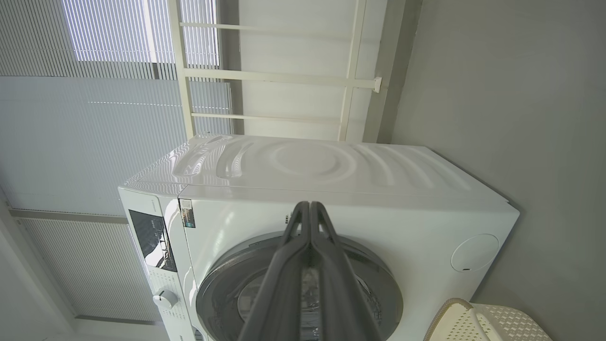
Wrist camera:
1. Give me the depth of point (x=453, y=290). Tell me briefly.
Roughly 50.2 cm.
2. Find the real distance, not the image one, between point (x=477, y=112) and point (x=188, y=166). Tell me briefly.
Around 69.0 cm.
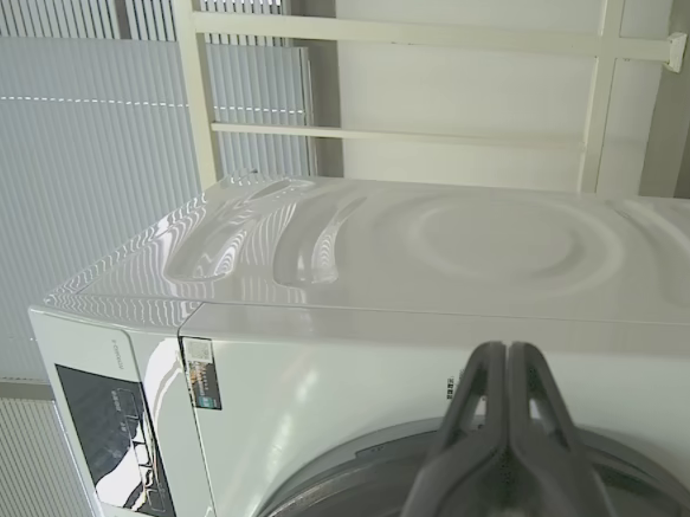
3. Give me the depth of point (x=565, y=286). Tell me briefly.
Roughly 44.8 cm.
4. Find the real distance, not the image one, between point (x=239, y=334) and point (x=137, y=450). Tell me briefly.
Around 14.4 cm.
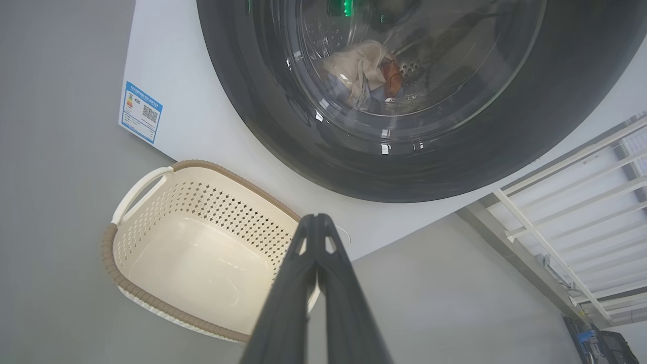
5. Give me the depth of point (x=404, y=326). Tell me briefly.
Roughly 64.6 cm.
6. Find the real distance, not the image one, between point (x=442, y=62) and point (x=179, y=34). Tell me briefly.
Around 38.2 cm.
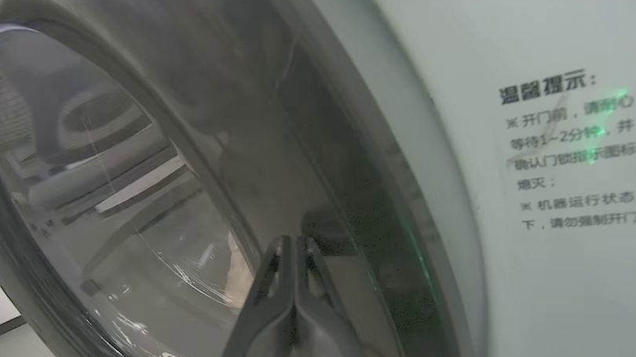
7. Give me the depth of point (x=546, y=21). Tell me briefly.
Roughly 7.9 cm.
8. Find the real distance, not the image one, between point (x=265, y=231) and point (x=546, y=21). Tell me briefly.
Around 8.1 cm.
